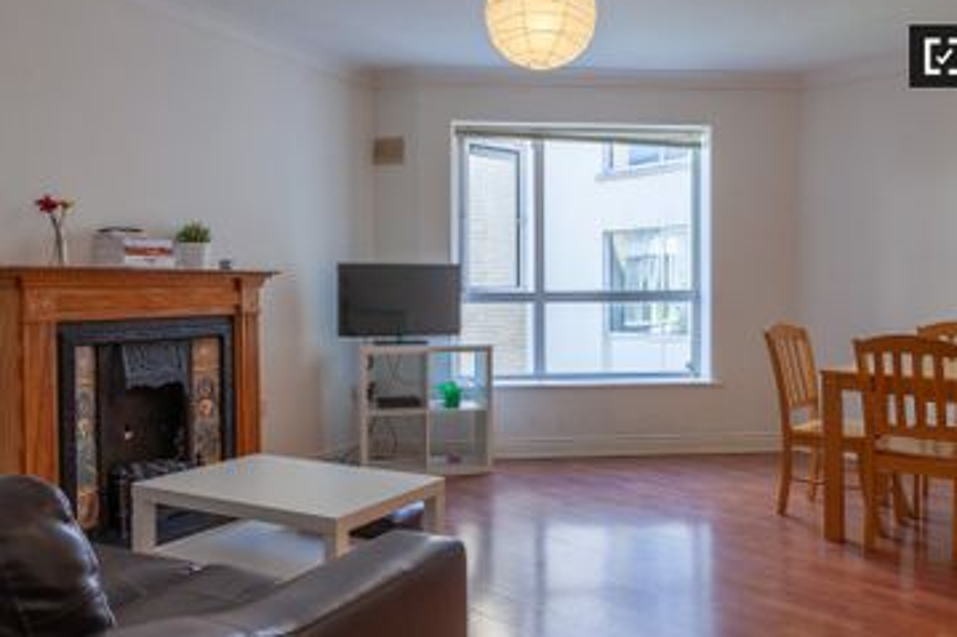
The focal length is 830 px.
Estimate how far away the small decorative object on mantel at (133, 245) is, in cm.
343.0
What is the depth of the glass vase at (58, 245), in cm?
322.7
